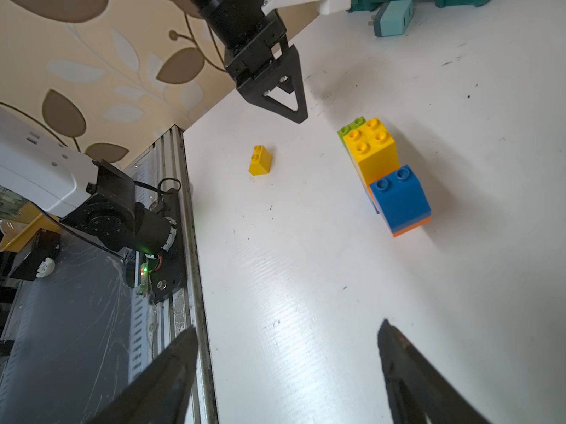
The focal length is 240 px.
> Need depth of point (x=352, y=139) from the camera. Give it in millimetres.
201 millimetres
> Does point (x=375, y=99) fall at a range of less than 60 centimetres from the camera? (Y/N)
Y
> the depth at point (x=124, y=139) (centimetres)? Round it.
60 centimetres
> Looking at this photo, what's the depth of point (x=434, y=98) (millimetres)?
286 millimetres
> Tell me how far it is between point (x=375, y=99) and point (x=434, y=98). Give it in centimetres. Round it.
7 centimetres
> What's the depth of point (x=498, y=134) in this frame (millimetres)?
238 millimetres
